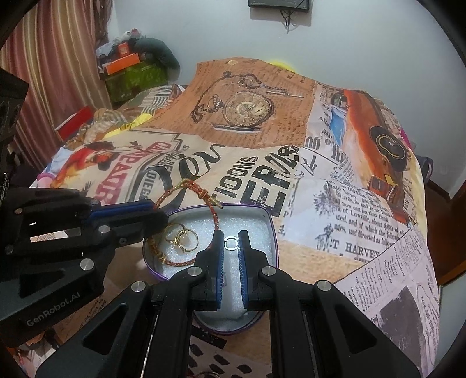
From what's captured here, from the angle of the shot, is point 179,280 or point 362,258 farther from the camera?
point 362,258

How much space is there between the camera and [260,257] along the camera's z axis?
0.296 ft

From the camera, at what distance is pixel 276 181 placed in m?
0.184

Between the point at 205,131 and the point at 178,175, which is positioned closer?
the point at 178,175

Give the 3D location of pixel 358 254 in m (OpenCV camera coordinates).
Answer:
(0.129, 0.061, 0.134)

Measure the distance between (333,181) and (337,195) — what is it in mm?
25

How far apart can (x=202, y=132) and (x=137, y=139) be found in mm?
151

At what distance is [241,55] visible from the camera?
3.460 feet

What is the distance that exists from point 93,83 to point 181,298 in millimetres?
1913

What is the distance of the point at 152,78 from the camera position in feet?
4.078

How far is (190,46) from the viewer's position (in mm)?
1111

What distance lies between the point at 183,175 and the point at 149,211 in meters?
0.127

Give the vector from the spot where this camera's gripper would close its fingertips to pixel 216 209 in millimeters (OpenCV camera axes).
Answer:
(-9, -23, 16)

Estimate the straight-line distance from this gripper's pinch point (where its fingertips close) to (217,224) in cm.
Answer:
1.5

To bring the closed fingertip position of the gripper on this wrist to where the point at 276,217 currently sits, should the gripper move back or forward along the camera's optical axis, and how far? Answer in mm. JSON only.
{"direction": "forward", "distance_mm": 39}

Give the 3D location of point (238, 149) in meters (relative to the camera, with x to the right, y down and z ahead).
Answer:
(0.018, -0.066, 0.270)

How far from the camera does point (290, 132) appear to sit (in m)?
0.348

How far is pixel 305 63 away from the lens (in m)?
0.910

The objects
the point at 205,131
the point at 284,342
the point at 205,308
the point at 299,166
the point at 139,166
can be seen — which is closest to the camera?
the point at 284,342

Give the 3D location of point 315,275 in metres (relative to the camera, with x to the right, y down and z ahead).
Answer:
(0.076, 0.072, 0.129)

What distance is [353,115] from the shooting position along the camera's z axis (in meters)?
0.423

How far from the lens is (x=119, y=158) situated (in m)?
0.241

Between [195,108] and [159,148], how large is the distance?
0.185m

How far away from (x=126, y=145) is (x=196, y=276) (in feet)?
1.124

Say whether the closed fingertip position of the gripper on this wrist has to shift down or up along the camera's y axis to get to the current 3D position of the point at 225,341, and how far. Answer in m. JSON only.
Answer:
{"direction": "down", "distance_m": 0.075}

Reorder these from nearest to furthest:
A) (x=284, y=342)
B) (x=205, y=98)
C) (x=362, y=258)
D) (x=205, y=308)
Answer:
1. (x=284, y=342)
2. (x=205, y=308)
3. (x=362, y=258)
4. (x=205, y=98)

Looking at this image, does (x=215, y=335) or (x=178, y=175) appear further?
(x=178, y=175)
